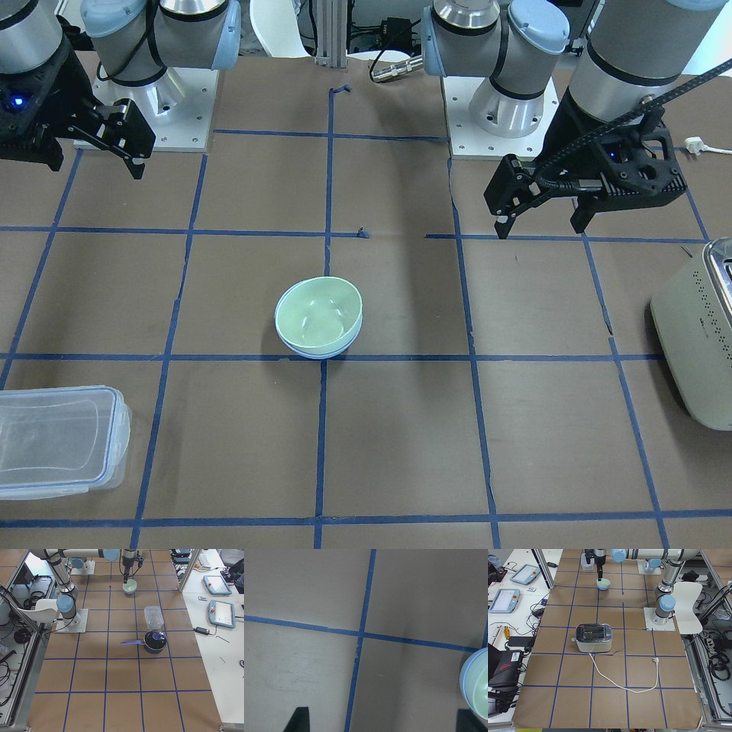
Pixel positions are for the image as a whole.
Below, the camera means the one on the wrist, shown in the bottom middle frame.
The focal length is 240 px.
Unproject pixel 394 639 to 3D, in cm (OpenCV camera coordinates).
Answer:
(5.5, -0.3, 47.4)

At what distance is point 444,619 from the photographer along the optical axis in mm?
475

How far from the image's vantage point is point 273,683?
47.0 cm

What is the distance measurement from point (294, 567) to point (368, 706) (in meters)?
0.31

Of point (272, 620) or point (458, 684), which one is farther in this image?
point (458, 684)

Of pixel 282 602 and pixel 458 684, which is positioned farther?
pixel 458 684

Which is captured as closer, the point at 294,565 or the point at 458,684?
the point at 294,565

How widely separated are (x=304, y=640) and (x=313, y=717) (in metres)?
0.16

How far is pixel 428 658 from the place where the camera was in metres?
0.48

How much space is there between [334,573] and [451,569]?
22.2 centimetres

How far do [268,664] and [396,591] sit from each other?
28.5cm

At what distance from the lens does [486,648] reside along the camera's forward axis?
439 mm

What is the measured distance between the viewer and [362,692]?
48.3 cm

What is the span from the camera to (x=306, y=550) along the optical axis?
444 millimetres

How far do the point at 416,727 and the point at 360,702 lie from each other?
0.13 m

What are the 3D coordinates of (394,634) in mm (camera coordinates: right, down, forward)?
(55, -12, 473)

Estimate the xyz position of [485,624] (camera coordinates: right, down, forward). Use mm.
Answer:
(232, -32, 482)

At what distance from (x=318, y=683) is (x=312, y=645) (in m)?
0.08

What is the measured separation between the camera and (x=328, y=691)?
0.48 m

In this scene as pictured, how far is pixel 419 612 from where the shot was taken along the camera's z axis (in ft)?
1.54

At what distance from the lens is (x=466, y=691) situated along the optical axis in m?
0.43
